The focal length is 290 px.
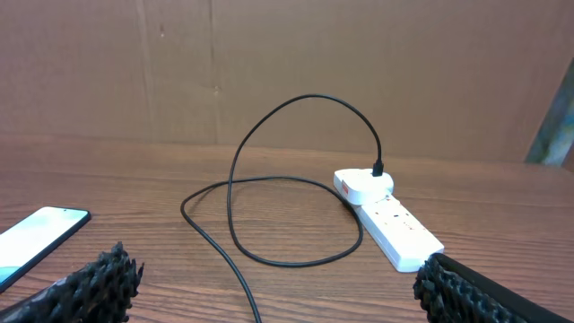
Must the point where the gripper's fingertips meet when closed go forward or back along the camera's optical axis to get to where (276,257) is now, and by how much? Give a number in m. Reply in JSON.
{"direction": "forward", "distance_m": 0.253}

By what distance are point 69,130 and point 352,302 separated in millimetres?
696

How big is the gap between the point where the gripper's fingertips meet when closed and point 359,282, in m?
0.257

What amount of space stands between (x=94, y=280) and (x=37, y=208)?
460 millimetres

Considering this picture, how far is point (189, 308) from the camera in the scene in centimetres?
28.2

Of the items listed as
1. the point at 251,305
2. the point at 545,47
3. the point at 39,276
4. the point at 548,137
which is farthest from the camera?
the point at 548,137

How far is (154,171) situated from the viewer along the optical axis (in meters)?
0.522

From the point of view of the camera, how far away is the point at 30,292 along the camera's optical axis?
0.291 metres

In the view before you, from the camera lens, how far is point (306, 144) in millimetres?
634

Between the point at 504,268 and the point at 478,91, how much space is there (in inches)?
14.43

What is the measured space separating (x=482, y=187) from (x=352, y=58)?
13.02 inches

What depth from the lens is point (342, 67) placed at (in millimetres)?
566

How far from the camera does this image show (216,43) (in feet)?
1.844

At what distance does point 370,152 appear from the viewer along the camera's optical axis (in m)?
0.631

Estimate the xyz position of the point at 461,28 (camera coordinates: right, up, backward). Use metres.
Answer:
(0.321, 0.239, -0.523)

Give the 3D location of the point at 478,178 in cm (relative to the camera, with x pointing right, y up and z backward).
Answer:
(36.5, -3.4, -54.3)

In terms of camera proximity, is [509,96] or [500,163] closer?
[509,96]

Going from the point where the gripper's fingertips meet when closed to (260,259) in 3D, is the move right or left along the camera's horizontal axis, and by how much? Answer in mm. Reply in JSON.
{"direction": "left", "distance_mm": 28}

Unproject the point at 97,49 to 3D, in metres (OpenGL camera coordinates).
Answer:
(-0.376, 0.222, -0.580)

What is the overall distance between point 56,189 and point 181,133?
0.251m

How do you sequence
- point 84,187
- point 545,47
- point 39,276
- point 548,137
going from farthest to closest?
point 548,137, point 545,47, point 84,187, point 39,276

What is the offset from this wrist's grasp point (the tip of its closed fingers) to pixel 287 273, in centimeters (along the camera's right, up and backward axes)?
(0.4, -9.2, -23.1)

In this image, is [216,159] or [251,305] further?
[216,159]

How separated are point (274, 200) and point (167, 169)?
22.0cm

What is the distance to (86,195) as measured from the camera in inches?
17.66

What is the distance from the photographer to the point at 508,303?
0.063 m

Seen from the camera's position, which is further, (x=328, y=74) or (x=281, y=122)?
(x=281, y=122)
